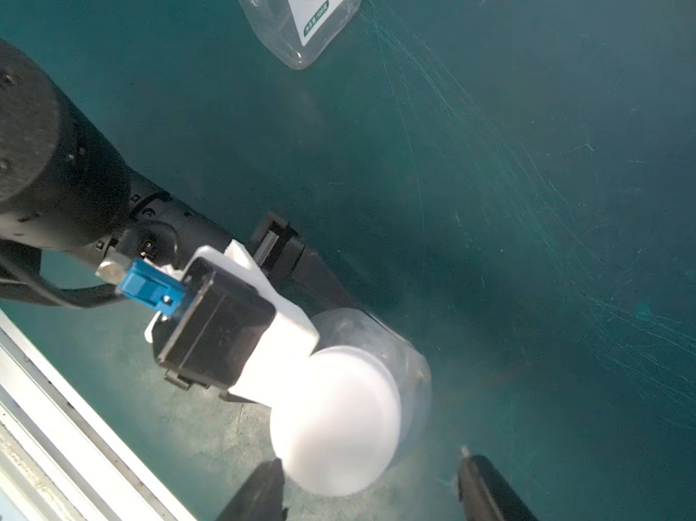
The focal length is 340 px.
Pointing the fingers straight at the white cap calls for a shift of 10 mm left and 5 mm up.
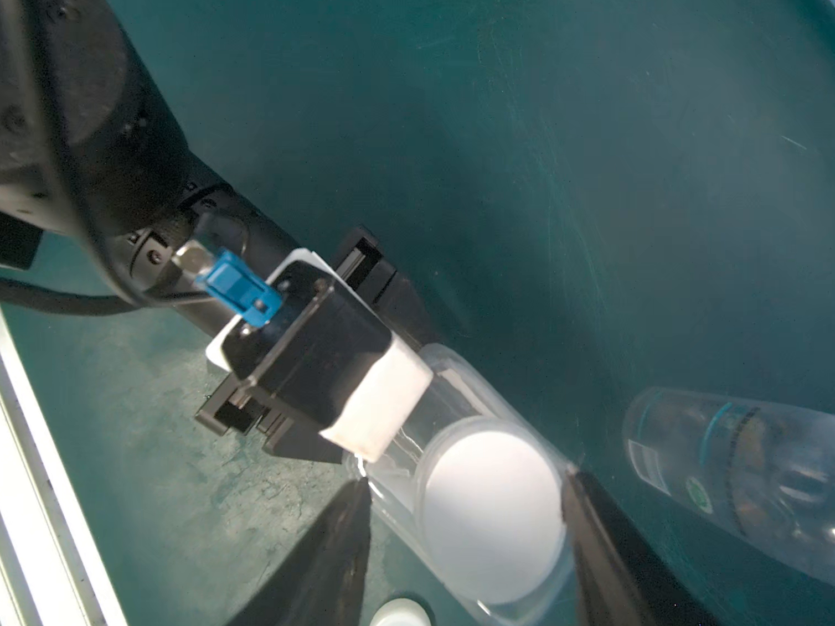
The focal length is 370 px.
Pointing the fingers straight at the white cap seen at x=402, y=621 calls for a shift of 37 mm left and 184 mm down.
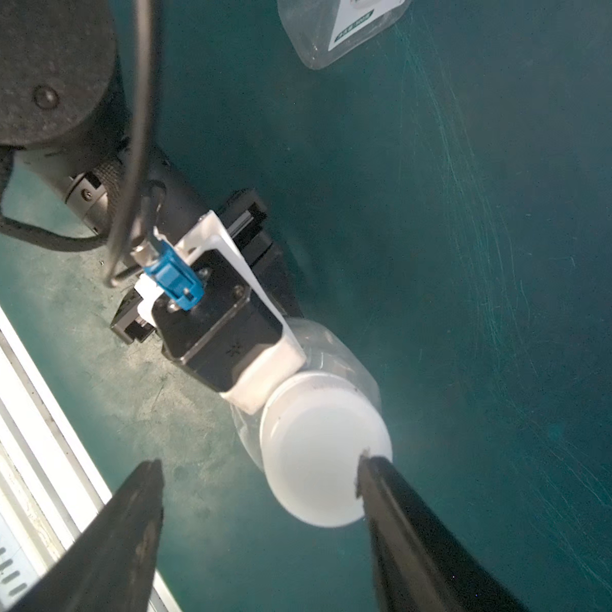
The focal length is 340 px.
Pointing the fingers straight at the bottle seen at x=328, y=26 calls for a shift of 45 mm right and 129 mm up.
